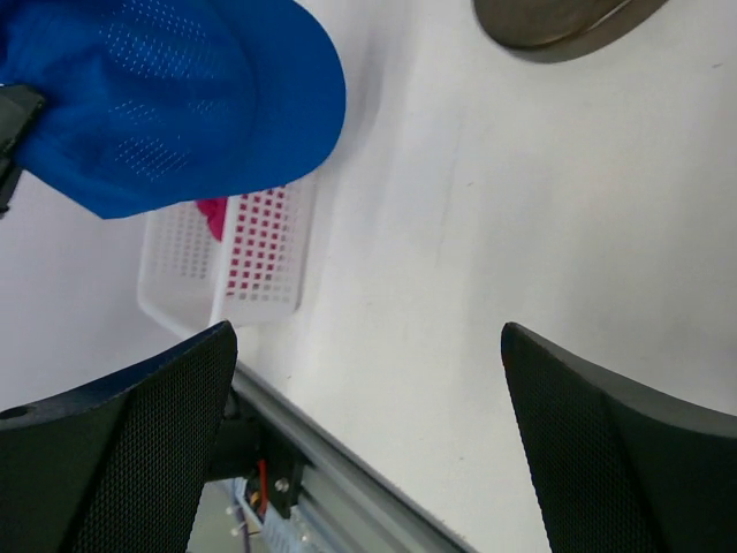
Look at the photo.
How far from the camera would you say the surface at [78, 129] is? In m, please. 0.257m.
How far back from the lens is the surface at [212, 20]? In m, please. 0.283m.
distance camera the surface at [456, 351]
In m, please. 0.316m.
